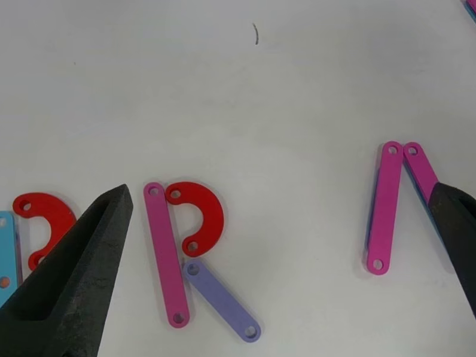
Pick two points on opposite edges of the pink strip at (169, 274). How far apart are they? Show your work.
True span ≈ 13.1 cm
Edge pixels: (152, 182), (180, 327)
Span in the image = √((180 − 152)² + (327 − 182)²) = 148 px
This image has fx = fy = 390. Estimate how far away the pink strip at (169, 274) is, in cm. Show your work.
Distance = focal length × true span / span in the image = 390 × 13.1 / 148 = 34.5 cm
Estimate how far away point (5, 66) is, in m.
0.39
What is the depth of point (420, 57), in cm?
43.0
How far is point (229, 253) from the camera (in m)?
0.34
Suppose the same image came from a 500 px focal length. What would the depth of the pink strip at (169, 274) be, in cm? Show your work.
Distance = focal length × true span / span in the image = 500 × 13.1 / 148 = 44.3 cm
